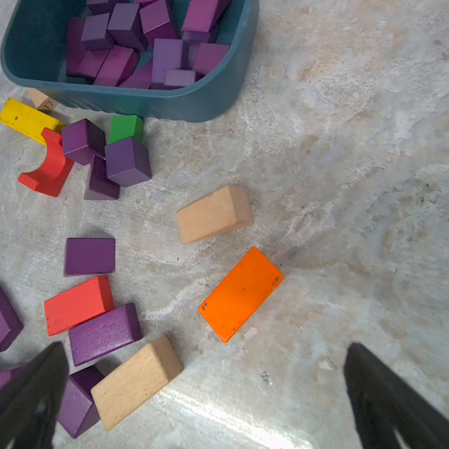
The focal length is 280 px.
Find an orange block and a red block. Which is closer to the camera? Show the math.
Orange block: pixel (242, 294), depth ≈ 21.2 cm
Red block: pixel (78, 305), depth ≈ 26.2 cm
Compare the depths: 21.2 < 26.2
Closer: orange block
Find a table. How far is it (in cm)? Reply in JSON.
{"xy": [439, 163], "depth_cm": 21.9}
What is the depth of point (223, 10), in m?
0.283
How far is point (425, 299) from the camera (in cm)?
20.4
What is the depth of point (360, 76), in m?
0.249
